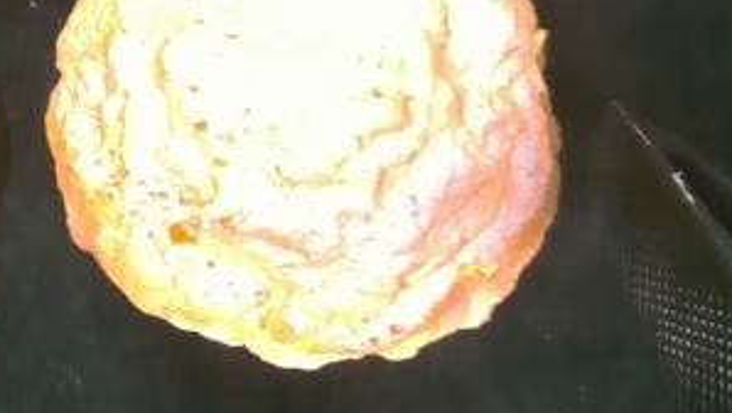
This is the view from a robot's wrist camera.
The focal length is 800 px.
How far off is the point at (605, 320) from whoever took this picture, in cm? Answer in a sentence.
The distance from the camera to the point at (605, 320) is 16.5 cm.
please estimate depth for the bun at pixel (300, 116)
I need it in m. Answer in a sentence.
From where the picture was taken, the bun at pixel (300, 116) is about 0.092 m away.
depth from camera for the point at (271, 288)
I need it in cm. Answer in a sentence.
The point at (271, 288) lies at roughly 10.1 cm from the camera.
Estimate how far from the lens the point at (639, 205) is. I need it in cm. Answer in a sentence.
From the lens, the point at (639, 205) is about 11.9 cm away.
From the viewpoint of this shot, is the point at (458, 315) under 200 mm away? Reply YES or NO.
YES.
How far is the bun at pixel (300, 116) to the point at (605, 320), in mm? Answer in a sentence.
The bun at pixel (300, 116) and the point at (605, 320) sit about 96 mm from each other.
